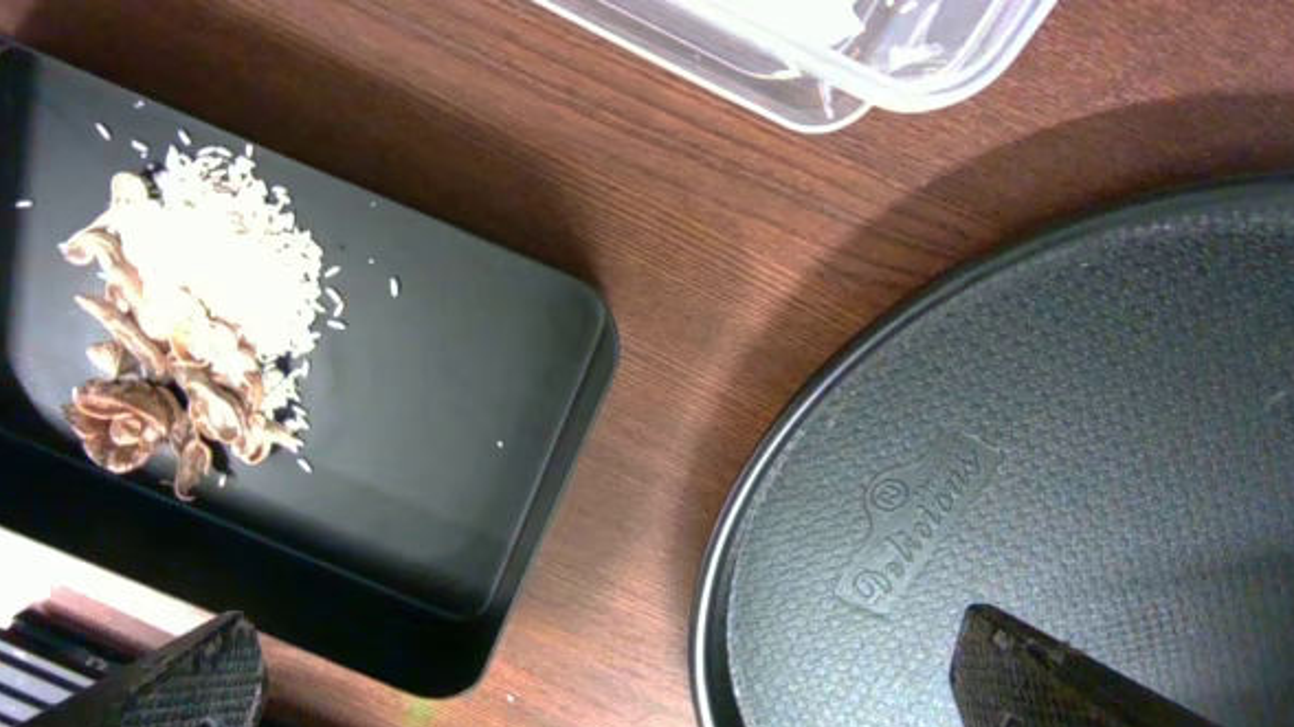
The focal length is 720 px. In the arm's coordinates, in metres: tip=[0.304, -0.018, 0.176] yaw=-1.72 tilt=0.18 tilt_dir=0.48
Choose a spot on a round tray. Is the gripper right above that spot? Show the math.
Round tray: pixel (1040, 457)
Where the gripper would land: (665, 337)
Error right in the picture ≈ 0.143 m
Error up in the picture ≈ -0.040 m
Picture right, in the arm's axes = (cos(yaw), sin(yaw)) = (cos(-1.72), sin(-1.72)) = (-0.149, -0.989)
Picture up, in the arm's axes = (-sin(yaw), cos(yaw)) = (0.989, -0.149)
Move = error right × picture right + error up × picture up = 0.143 × (-0.149, -0.989) + (-0.040) × (0.989, -0.149) = (-0.061, -0.135) m
Goal = tip + move = (0.304, -0.018) + (-0.061, -0.135) = (0.243, -0.153) m
Length of the move = √((-0.061)² + (-0.135)²) = 0.148 m
Lined up (within 0.02 m)? 0.148 ≥ 0.02, so no
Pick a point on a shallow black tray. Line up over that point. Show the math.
Shallow black tray: pixel (365, 556)
Where the gripper would land: (665, 337)
Error right in the picture ≈ -0.131 m
Error up in the picture ≈ -0.105 m
Picture right, in the arm's axes = (cos(yaw), sin(yaw)) = (cos(-1.72), sin(-1.72)) = (-0.149, -0.989)
Picture up, in the arm's axes = (-sin(yaw), cos(yaw)) = (0.989, -0.149)
Move = error right × picture right + error up × picture up = -0.131 × (-0.149, -0.989) + (-0.105) × (0.989, -0.149) = (-0.084, 0.145) m
Goal = tip + move = (0.304, -0.018) + (-0.084, 0.145) = (0.220, 0.127) m
Length of the move = √((-0.084)² + 0.145²) = 0.168 m
Already lined up (within 0.02 m)? 0.168 ≥ 0.02, so no
